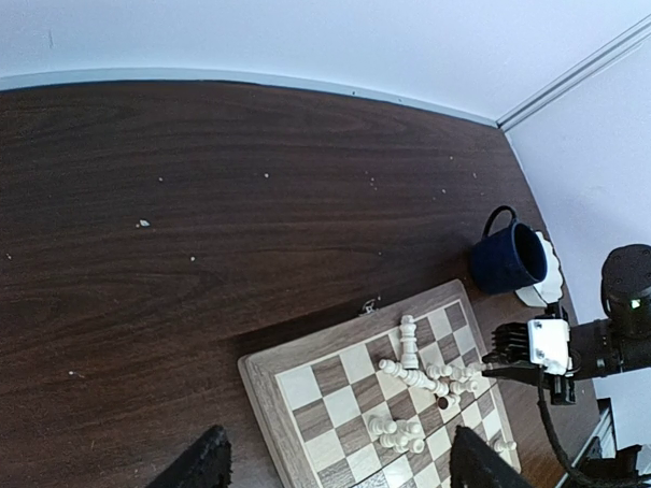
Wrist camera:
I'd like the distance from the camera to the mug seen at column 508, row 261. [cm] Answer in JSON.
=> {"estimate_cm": 42.6}
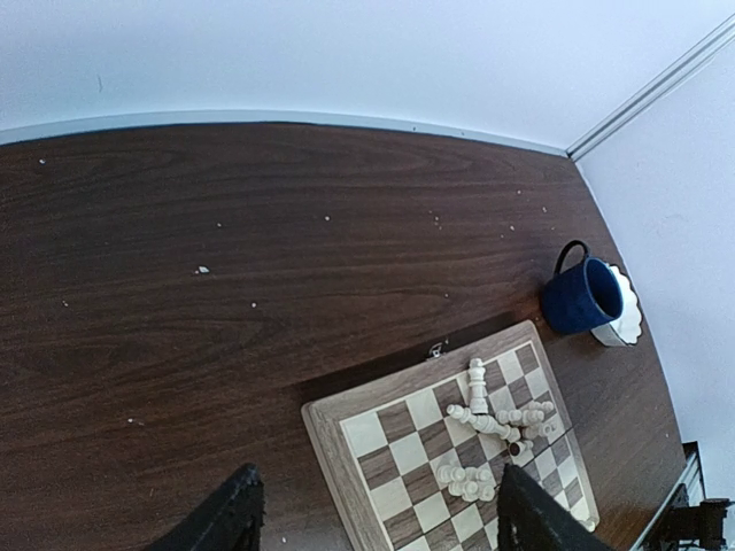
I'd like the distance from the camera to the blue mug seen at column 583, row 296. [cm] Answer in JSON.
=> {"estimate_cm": 42.7}
